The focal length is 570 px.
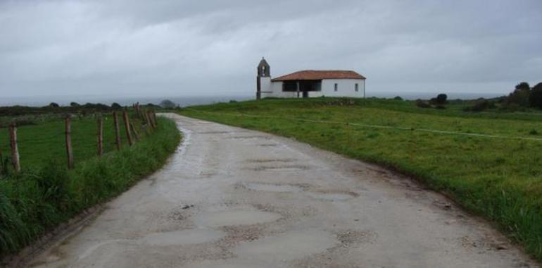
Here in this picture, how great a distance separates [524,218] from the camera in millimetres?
7129

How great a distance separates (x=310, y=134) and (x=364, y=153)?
7401mm

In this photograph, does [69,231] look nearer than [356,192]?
Yes

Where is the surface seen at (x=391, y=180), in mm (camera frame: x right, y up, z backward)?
(2445, -939, -11695)

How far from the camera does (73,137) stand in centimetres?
2709

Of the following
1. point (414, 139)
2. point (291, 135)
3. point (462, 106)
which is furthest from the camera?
point (462, 106)

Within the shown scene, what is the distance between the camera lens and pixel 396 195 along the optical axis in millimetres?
9867

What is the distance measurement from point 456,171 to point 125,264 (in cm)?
767

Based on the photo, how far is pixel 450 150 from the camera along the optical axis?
1547 centimetres

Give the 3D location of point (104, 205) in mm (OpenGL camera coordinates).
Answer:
(-2700, -1159, -9312)

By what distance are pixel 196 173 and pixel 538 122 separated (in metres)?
31.3

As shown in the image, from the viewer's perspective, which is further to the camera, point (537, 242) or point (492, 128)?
point (492, 128)

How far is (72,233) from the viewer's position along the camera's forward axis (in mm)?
7488

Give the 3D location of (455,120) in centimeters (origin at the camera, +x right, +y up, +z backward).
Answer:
(1229, 87, -3834)

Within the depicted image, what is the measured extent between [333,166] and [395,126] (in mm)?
14297

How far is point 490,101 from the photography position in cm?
6750

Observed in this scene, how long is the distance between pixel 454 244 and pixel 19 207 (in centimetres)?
520

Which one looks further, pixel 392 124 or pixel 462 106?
pixel 462 106

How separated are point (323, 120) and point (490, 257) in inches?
1121

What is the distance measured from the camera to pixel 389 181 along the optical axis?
37.8ft

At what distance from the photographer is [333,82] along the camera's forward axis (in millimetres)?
76312

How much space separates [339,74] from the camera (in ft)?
255

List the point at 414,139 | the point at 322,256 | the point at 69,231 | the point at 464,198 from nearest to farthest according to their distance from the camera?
1. the point at 322,256
2. the point at 69,231
3. the point at 464,198
4. the point at 414,139
